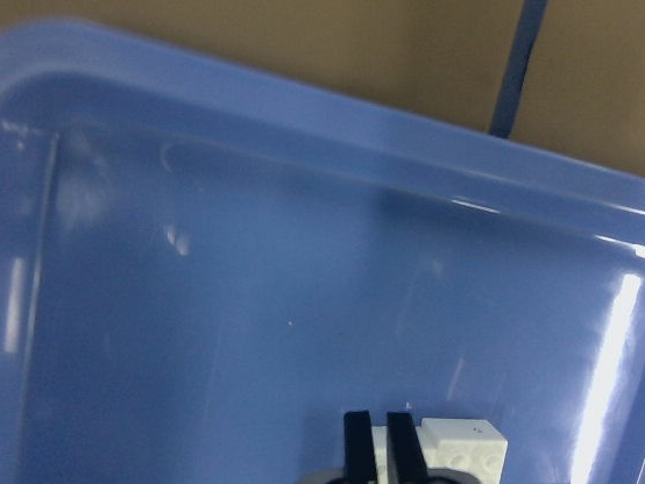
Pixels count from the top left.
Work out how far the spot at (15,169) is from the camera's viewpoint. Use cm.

About 16.9 centimetres

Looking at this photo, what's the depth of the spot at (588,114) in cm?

About 22.6 centimetres

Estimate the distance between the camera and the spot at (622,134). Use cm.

About 23.1 centimetres

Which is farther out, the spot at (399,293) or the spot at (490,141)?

The spot at (399,293)

